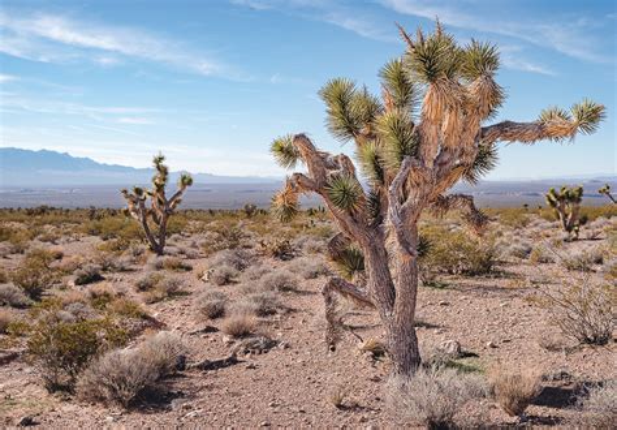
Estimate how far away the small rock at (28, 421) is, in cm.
593.8
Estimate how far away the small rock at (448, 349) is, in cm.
824.6
